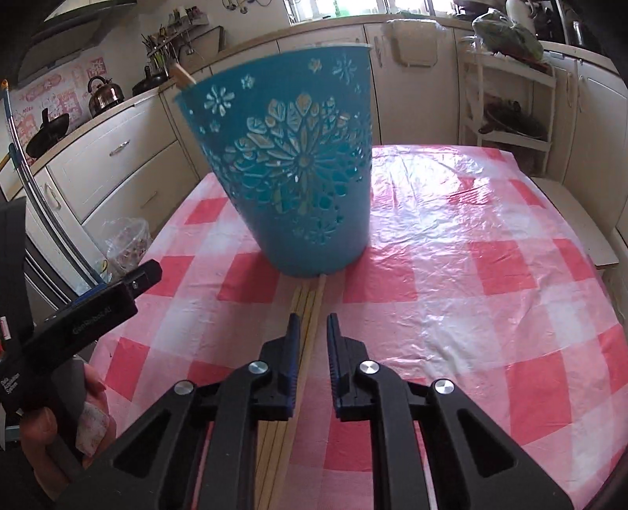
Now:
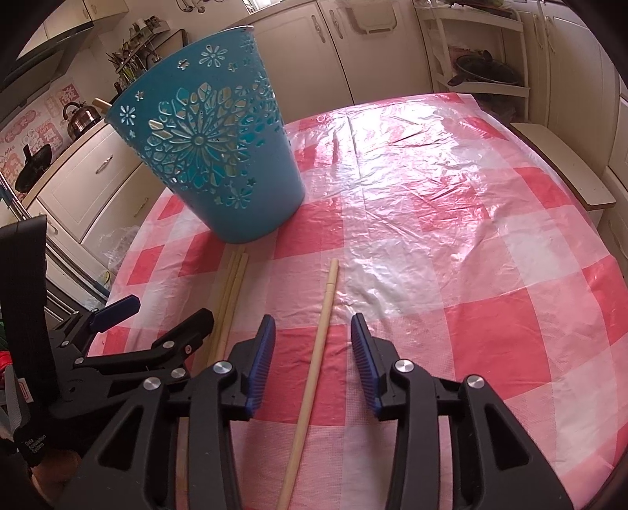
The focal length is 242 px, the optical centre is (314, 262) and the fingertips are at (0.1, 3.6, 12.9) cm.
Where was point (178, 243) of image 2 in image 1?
[214, 259]
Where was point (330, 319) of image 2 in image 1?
[410, 373]
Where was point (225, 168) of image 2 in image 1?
[319, 199]
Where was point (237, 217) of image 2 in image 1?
[307, 250]
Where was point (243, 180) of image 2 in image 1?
[333, 215]
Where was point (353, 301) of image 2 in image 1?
[430, 357]
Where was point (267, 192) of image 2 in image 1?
[348, 231]
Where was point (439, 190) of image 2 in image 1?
[496, 254]
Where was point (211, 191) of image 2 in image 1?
[295, 220]
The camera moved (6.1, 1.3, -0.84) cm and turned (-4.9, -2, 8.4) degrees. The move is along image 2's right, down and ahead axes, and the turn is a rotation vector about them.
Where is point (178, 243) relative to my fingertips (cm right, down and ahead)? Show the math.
Same point in image 1: (214, 259)
Lens distortion: too large to triangulate
Depth: about 24.6 cm
Right of the camera: about -15.6 cm
Down from the camera: about -2.2 cm
Offset = (right, down, depth) - fingertips = (-15.6, -2.2, 24.6) - (0.1, 3.6, 12.9) = (-15.7, -5.8, 11.7) cm
If I closed now, would that point be between the fingertips? no
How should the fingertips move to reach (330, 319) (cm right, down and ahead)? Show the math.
Same point in image 1: (410, 373)
Lens distortion: too large to triangulate
Depth: about 13.7 cm
Right of the camera = (x - centre x) * depth / focal length = (330 - 314) * 13.7 / 242 = 0.9 cm
Down from the camera = (y - centre y) * depth / focal length = (319 - 262) * 13.7 / 242 = 3.2 cm
Offset = (right, down, depth) - fingertips = (0.9, 3.2, 13.7) - (0.1, 3.6, 12.9) = (0.8, -0.4, 0.8) cm
If I closed now, would that point be between the fingertips? maybe
